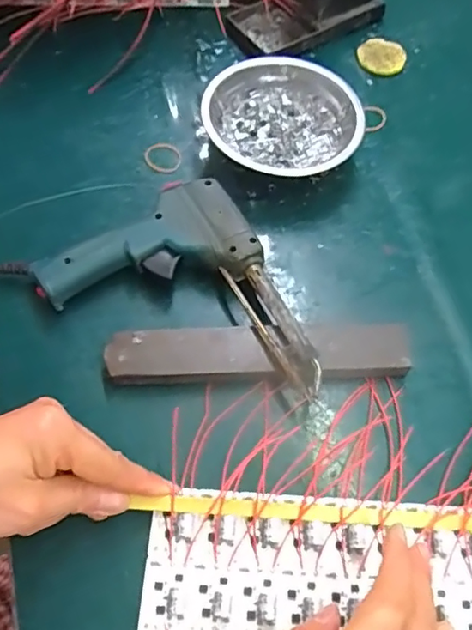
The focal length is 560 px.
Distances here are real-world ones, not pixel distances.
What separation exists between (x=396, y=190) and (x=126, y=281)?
0.766ft

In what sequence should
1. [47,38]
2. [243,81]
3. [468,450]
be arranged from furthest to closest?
[47,38], [243,81], [468,450]

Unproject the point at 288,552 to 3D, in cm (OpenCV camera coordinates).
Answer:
(3.1, 14.1, 32.5)

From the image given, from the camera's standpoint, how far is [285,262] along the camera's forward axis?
0.427 m

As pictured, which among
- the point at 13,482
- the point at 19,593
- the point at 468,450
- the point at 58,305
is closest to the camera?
the point at 13,482

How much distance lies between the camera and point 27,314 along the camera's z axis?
39.6cm

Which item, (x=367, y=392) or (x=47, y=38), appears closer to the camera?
(x=367, y=392)

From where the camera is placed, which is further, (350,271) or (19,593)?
(350,271)

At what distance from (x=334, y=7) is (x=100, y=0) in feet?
0.750

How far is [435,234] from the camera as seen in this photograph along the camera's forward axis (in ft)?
1.450

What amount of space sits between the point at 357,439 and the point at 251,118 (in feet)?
0.938

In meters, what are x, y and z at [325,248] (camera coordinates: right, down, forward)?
(0.070, -0.051, 0.434)

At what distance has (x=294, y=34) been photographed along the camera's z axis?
0.537 m

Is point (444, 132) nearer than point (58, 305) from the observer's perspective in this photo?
No

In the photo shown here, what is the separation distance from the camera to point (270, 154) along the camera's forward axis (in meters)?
0.467

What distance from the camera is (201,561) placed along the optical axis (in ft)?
1.058

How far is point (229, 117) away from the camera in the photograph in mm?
472

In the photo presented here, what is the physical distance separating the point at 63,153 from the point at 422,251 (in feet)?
0.998

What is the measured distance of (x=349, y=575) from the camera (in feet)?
1.055

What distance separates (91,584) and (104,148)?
0.336 m

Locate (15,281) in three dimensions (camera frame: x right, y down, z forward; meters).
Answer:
(-0.156, -0.023, 0.404)

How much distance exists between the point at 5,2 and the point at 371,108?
36.9cm

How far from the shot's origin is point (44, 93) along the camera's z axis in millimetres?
495
